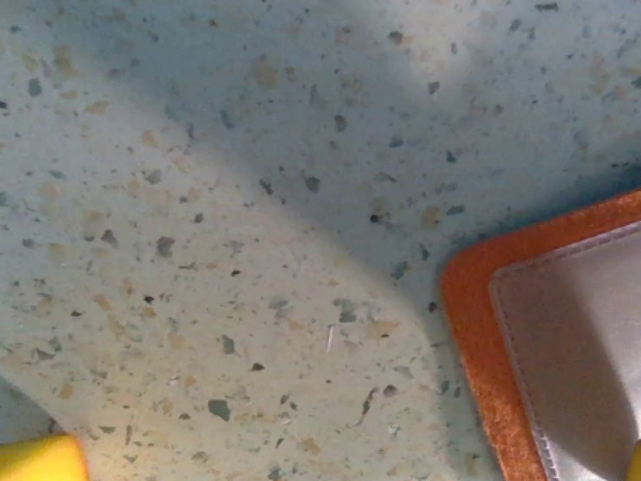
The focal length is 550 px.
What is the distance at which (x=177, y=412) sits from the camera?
0.091 m

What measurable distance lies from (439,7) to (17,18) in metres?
0.057

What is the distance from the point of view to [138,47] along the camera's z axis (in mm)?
77

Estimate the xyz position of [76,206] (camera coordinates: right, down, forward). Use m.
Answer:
(-0.036, -0.005, 0.082)

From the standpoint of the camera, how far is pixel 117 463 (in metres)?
0.093

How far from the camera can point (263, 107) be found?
7.9 cm

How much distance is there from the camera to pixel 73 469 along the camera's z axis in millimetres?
89

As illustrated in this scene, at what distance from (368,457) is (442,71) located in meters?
0.064

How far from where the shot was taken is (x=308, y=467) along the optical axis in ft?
0.309

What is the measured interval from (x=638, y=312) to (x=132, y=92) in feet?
0.274

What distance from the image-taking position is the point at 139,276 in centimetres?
8.5

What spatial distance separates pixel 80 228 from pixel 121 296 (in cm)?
1.2

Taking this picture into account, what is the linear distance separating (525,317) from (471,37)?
0.141ft

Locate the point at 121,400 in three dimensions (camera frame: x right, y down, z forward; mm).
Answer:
(-33, 26, 90)

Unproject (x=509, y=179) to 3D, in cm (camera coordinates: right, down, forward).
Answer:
(2.8, -0.9, 8.2)

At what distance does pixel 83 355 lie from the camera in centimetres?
8.8

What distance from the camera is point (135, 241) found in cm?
8.4

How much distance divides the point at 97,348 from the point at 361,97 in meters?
0.057
